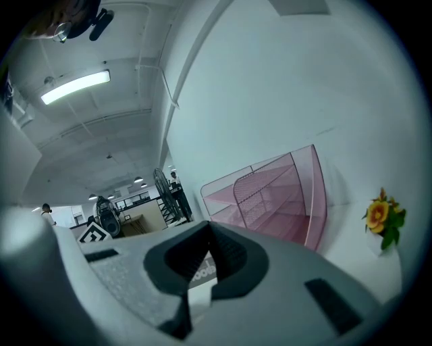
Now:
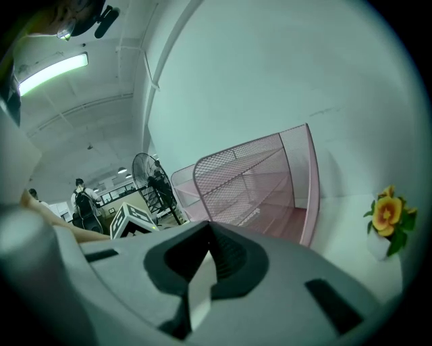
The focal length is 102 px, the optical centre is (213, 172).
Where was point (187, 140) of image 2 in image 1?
[206, 155]
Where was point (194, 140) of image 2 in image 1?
[213, 156]
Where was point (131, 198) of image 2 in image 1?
[146, 207]
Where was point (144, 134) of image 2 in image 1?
[162, 147]
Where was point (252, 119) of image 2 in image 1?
[266, 139]
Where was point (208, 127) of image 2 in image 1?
[227, 145]
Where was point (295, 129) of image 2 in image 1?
[303, 149]
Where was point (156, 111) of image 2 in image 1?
[176, 127]
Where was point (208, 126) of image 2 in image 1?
[226, 144]
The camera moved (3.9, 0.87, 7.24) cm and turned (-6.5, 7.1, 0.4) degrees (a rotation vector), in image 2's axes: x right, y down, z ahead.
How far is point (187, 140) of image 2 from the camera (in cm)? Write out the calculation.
Match in image 1: (206, 155)
Lens distortion: small
With the camera's turn undone = (206, 155) rotated by (6.5, -7.1, -0.4) degrees = (193, 143)
Disparity in x = 193 - 187 = 6 px, too small to triangulate
Depth ≈ 82.4 cm
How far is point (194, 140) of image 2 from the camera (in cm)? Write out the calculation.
Match in image 1: (213, 156)
Lens distortion: small
With the camera's turn undone = (213, 156) rotated by (6.5, -7.1, -0.4) degrees = (200, 144)
Disparity in x = 200 - 194 = 6 px, too small to triangulate
Depth ≈ 74.9 cm
